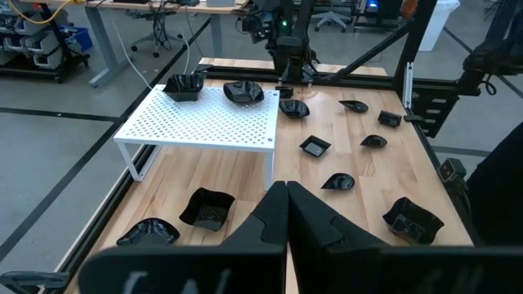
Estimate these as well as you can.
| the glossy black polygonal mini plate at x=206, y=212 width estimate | 8.2cm |
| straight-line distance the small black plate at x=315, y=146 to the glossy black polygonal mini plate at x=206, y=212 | 33.1cm |
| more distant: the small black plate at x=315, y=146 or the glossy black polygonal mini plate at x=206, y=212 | the small black plate |
